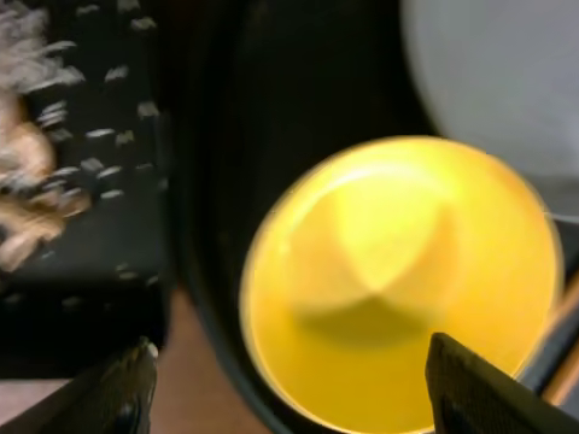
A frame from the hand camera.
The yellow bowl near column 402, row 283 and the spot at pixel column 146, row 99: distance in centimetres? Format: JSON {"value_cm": 14.5}
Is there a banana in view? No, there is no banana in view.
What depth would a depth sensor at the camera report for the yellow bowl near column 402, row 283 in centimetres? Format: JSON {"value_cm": 19.2}
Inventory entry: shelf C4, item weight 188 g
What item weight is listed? 188 g
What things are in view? Yellow bowl, grey rounded object, black surface with pale marks, orange-brown stick, gripper fingers
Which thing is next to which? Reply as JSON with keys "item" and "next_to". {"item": "yellow bowl", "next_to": "grey rounded object"}
